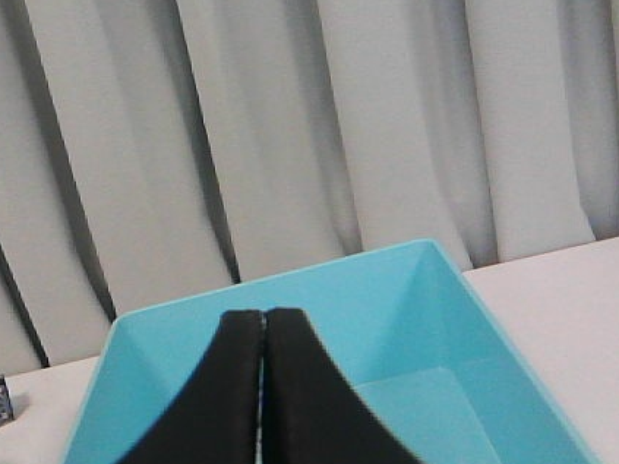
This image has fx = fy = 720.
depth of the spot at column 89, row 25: 57 centimeters
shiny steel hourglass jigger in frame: No
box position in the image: column 381, row 309
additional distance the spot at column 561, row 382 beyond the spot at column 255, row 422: 43 centimeters
